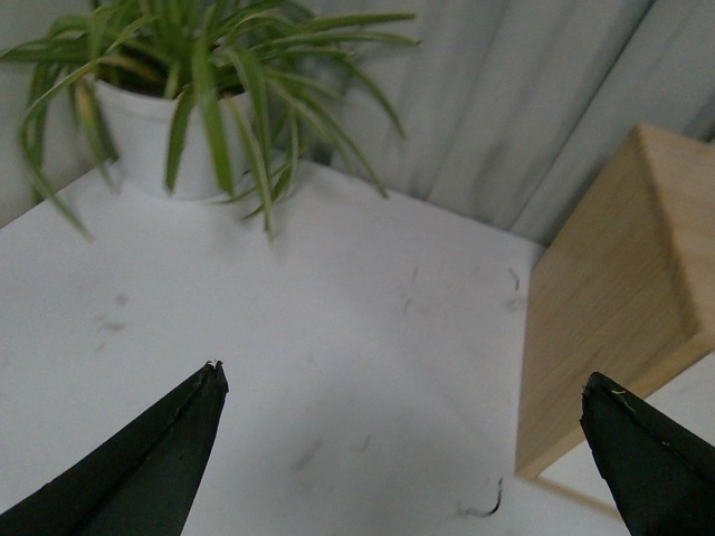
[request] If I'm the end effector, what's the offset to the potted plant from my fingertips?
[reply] 23.5 cm to the left, 4.6 cm up and 36.0 cm forward in the gripper frame.
